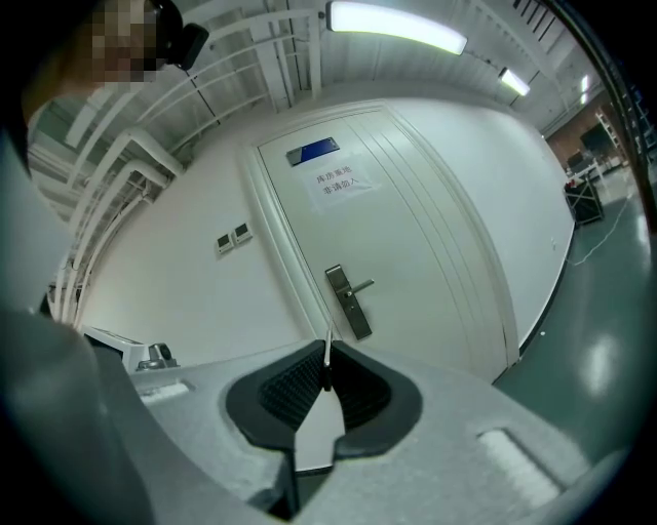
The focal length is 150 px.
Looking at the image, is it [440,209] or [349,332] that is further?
[440,209]

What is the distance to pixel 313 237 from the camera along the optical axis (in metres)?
0.67

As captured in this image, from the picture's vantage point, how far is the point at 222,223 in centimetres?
68.4

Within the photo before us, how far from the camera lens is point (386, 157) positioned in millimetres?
717

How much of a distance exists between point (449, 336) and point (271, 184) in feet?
3.78

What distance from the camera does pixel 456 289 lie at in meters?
0.62

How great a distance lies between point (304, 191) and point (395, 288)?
613 millimetres

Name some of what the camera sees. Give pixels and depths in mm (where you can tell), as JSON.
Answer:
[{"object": "key", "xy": [327, 353]}, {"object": "lock plate", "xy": [349, 304], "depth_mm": 623}]

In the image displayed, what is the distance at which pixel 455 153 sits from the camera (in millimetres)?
714

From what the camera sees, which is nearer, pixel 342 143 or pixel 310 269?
pixel 310 269

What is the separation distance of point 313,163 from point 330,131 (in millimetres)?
270

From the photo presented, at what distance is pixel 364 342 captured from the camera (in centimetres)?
60.8

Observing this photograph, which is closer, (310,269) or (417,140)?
(310,269)

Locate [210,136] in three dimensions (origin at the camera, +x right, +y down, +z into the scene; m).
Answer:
(-0.878, -0.931, 0.787)

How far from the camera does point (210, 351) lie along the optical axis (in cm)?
59.8

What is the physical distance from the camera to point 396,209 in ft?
2.22

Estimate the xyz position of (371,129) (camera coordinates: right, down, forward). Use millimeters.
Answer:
(247, -799, 748)

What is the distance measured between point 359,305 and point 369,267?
0.541 ft
